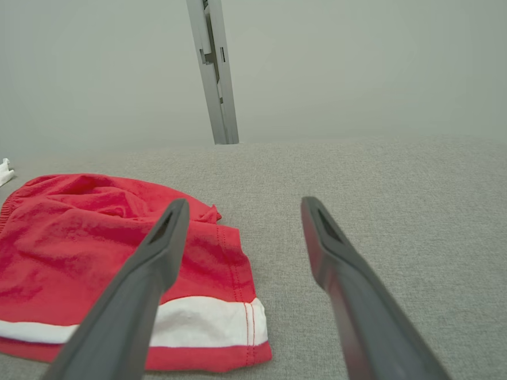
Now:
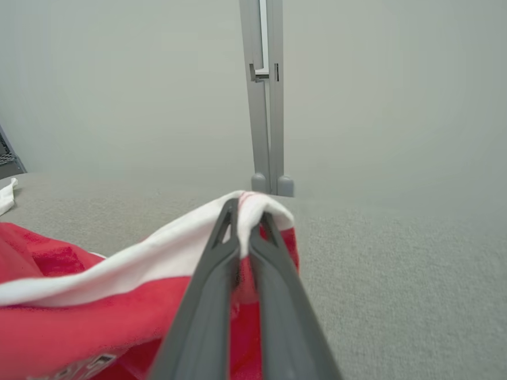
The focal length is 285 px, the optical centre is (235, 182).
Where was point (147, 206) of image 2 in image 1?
[134, 158]
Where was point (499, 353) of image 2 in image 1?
[376, 184]
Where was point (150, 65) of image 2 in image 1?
[112, 57]
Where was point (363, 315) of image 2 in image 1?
[298, 182]
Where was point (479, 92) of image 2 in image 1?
[372, 55]
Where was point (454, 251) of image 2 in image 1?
[354, 149]
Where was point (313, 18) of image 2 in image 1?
[245, 8]
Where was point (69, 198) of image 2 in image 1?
[64, 165]
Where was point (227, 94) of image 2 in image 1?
[183, 77]
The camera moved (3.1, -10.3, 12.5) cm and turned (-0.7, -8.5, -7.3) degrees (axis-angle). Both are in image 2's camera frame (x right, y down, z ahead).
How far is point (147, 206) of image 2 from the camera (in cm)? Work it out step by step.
Match in image 1: (134, 158)
Lens distortion: small
Without the rotation = (134, 158) rotated by (0.7, 8.5, 7.3) degrees = (183, 146)
Shift in y = 146 − 206 = -60 px
Pixels from centre = 146 − 182 = -36 px
Depth = (focal length × move down − pixels from centre × move ahead) ÷ shift = (285 × (-10.3) − (-36) × 12.5) ÷ (-60) = (-2935.5 − (-450)) ÷ (-60) = -2485.5 ÷ (-60) = 41.4 cm
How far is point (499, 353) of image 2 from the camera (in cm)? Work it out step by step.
Match in image 1: (376, 184)
Lens distortion: too large to triangulate
Depth ≈ 20.0 cm
